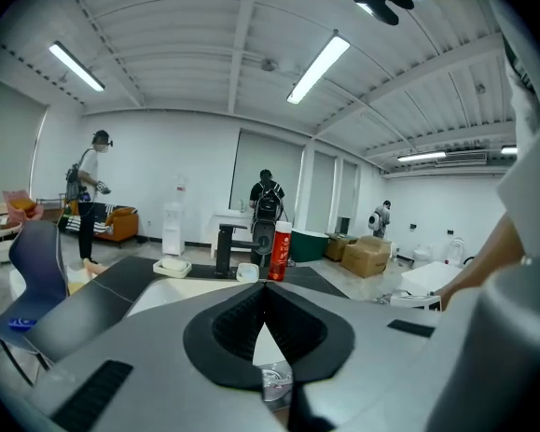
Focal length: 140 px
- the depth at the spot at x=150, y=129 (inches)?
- The camera is 79.2 in from the spot at x=150, y=129.
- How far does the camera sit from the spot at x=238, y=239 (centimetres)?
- Depth: 236.6 cm.
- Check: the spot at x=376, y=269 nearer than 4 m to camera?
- Yes
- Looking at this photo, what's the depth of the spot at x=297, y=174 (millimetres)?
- Roughly 3270 mm from the viewpoint.
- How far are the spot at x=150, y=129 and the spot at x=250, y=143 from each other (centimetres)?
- roughly 213.7 cm
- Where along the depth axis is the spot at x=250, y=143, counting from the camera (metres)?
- Its depth is about 2.824 m.
